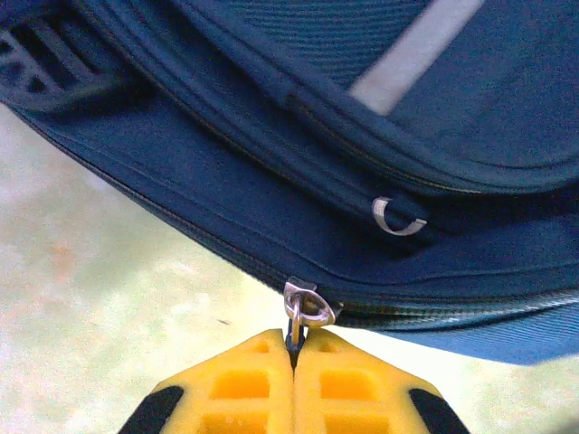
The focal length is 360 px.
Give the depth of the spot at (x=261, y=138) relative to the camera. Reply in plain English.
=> From where the picture was taken, the spot at (x=261, y=138) is about 4.1 in away.
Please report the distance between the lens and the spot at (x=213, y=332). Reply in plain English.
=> Relative to the camera, the spot at (x=213, y=332) sits at a depth of 6.6 in.
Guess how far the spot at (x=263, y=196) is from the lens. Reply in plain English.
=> Looking through the camera, the spot at (x=263, y=196) is about 4.1 in away.
